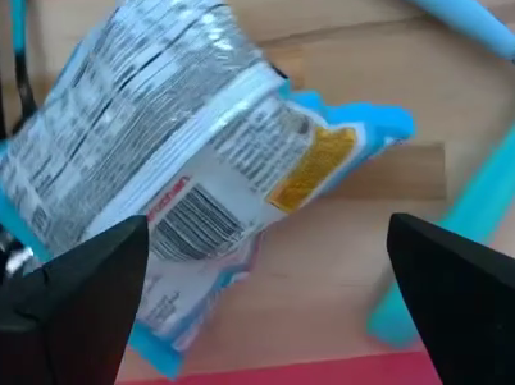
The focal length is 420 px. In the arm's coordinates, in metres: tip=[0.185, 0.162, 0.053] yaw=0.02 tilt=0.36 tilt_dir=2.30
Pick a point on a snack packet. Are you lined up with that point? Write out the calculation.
Snack packet: pixel (172, 136)
Going straight down, the gripper lands at: (280, 214)
Gap right in the picture ≈ -0.032 m
Gap up in the picture ≈ 0.025 m
Picture right, in the arm's axes = (cos(yaw), sin(yaw)) = (cos(0.02), sin(0.02)) = (1.000, 0.020)
Picture up, in the arm's axes = (-sin(yaw), cos(yaw)) = (-0.020, 1.000)
Move = gap right · picture right + gap up · picture up = -0.032 · (1.000, 0.020) + 0.025 · (-0.020, 1.000) = (-0.033, 0.024) m
Goal = tip + move = (0.185, 0.162) + (-0.033, 0.024) = (0.152, 0.186) m
Distance to move = √((-0.033)² + 0.024²) = 0.041 m
Lined up (within 0.02 m)? 0.041 ≥ 0.02, so no
